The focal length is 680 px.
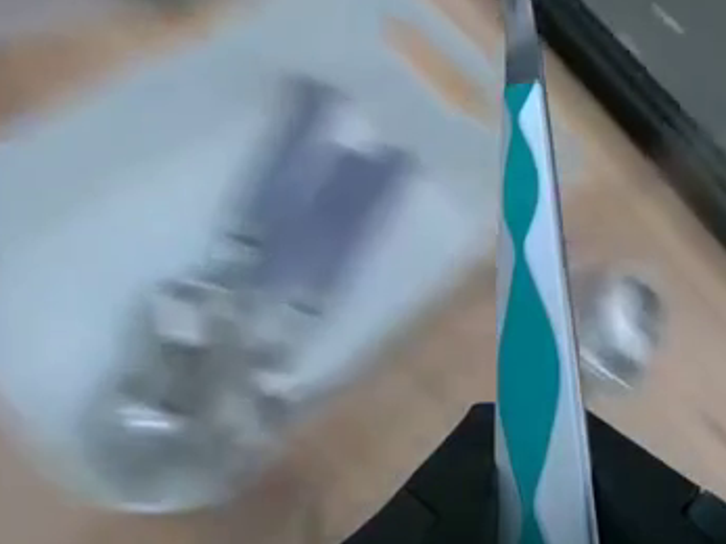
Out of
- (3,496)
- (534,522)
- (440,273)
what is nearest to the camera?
(534,522)

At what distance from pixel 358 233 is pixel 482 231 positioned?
0.06 m

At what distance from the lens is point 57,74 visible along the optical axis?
32.7cm

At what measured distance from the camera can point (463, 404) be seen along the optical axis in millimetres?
283

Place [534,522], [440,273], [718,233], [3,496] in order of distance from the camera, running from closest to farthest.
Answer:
[534,522] → [3,496] → [440,273] → [718,233]

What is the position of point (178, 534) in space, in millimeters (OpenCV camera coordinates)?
(-64, 93, 248)

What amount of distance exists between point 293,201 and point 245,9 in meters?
0.12

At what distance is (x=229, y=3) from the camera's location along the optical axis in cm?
36.0

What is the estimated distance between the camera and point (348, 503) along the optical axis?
0.26 meters

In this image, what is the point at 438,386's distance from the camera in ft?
0.94

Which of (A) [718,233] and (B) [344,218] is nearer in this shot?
(B) [344,218]

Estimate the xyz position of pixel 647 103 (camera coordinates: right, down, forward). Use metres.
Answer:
(0.159, -0.095, 0.364)

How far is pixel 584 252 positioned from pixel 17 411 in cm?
24.7

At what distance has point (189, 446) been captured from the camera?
252 mm

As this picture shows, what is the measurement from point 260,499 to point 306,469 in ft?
0.06

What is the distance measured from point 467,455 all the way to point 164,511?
19.7 cm

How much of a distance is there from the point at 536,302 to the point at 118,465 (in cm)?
20.6

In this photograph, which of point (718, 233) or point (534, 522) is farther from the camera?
point (718, 233)

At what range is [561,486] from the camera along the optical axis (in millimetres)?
71

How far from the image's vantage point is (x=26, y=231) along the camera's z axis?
0.29m

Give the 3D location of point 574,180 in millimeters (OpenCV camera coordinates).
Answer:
(111, -48, 345)

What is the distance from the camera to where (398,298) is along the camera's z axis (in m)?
0.30
